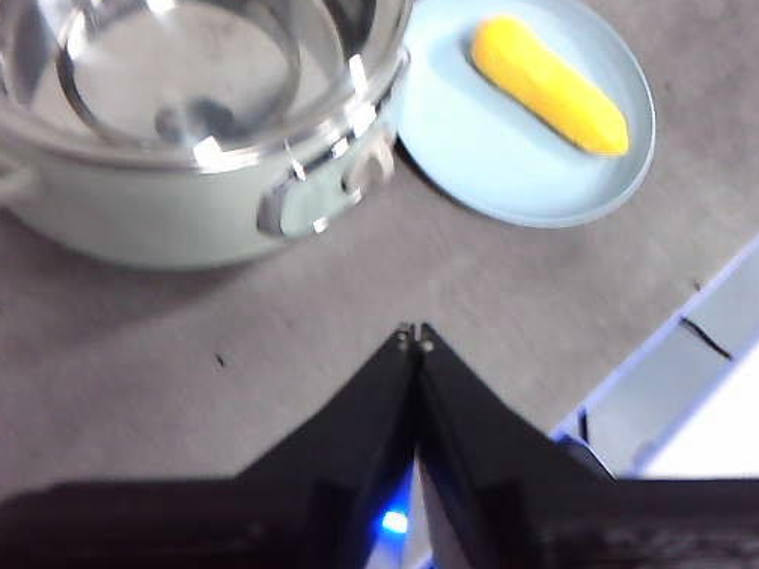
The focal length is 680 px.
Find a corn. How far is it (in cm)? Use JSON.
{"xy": [547, 82], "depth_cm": 47.0}
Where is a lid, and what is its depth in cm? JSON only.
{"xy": [225, 27], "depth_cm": 43.7}
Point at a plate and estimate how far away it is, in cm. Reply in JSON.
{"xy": [449, 148], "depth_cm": 46.6}
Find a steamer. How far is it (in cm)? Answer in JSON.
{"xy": [149, 209], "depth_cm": 31.0}
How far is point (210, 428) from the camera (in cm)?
37.2
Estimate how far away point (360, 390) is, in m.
0.10
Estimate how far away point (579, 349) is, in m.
0.43
